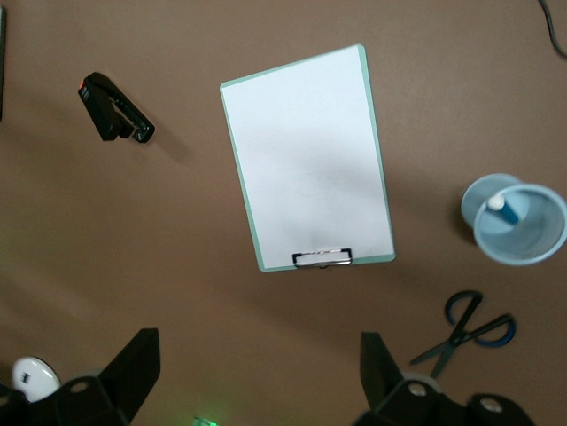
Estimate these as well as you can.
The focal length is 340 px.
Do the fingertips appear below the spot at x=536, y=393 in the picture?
No.
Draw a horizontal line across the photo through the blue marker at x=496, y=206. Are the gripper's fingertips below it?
Yes.
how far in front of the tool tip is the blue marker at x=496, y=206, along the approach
About 19.1 centimetres.
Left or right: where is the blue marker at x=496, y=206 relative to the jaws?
Right.
